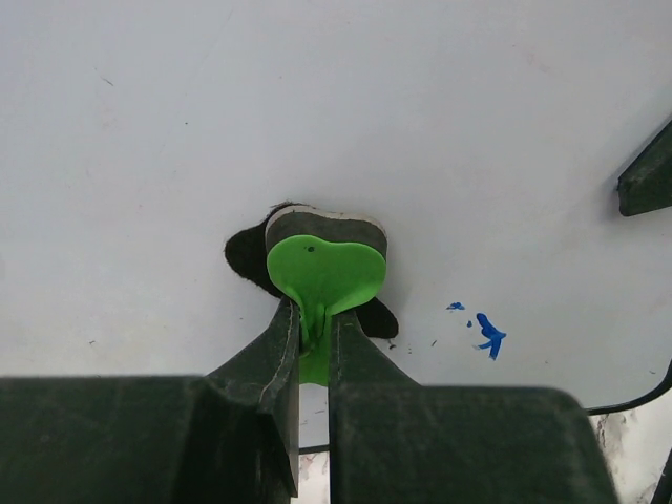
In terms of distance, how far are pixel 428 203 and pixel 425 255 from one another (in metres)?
0.021

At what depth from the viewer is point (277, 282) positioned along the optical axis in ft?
0.390

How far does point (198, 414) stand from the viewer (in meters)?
0.041

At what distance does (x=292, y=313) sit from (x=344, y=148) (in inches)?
2.08

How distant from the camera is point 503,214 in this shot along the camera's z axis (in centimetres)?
13.8

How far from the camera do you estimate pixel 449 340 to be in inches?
6.59

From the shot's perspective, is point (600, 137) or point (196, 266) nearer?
point (600, 137)

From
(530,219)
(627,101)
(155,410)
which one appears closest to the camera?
(155,410)

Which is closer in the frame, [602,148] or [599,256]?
[602,148]

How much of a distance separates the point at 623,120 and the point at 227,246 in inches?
5.02

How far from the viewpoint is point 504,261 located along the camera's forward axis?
0.485 feet

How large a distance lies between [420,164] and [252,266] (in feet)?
0.210

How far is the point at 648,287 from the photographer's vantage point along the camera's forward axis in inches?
6.04

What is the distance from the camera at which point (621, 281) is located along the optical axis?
6.01 inches

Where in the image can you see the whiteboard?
(316, 105)

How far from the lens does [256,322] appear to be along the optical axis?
6.06 inches

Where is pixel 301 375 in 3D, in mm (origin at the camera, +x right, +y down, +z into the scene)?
(-12, 38, 132)

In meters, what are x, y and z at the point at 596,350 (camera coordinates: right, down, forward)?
(0.107, 0.039, 0.169)

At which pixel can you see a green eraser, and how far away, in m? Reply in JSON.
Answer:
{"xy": [323, 268], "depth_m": 0.113}
